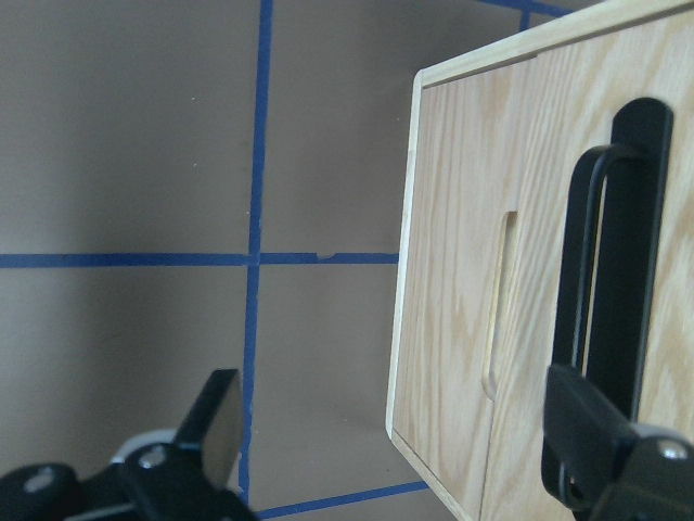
depth order the handle seen at (612, 294) vs the spot at (63, 240) - farther: spot at (63, 240)
nearest to cam (the spot at (192, 90)|the spot at (518, 211)): spot at (518, 211)
the spot at (388, 486) z distance from camera (inches): 20
the spot at (244, 216) distance from lens (inches): 16
